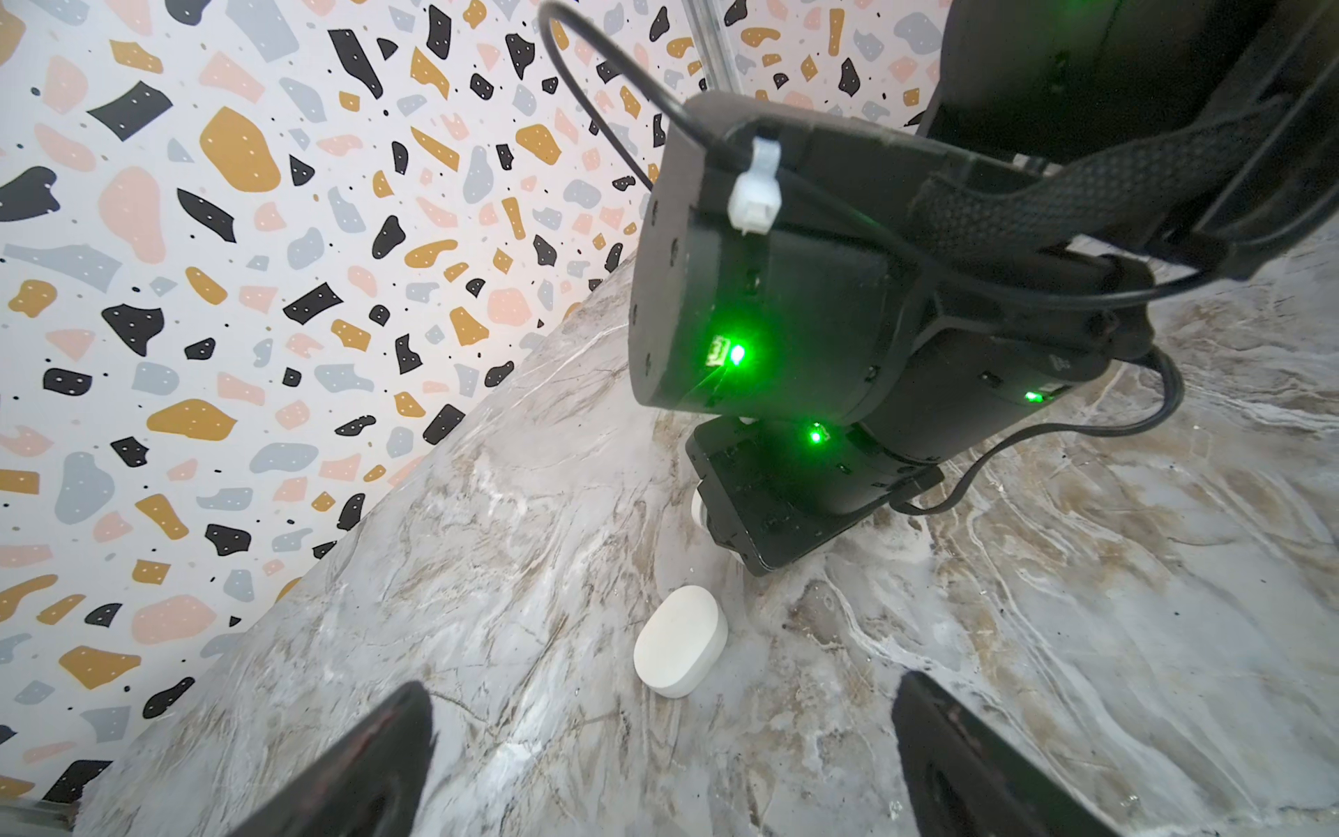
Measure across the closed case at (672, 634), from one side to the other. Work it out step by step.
Actual size ≈ 4.4 cm
Edge pixels: (650, 617), (712, 666)
Size in the image = √((712 - 650)² + (666 - 617)²) = 79 px
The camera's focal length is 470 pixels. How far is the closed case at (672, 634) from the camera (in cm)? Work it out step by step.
Distance = focal length × actual size / size in the image = 470 × 4.4 / 79 = 26.2 cm
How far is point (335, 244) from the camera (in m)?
0.52
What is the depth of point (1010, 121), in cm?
11.3
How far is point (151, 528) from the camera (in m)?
0.48
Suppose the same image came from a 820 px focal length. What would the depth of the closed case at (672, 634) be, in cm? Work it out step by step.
Distance = focal length × actual size / size in the image = 820 × 4.4 / 79 = 45.7 cm
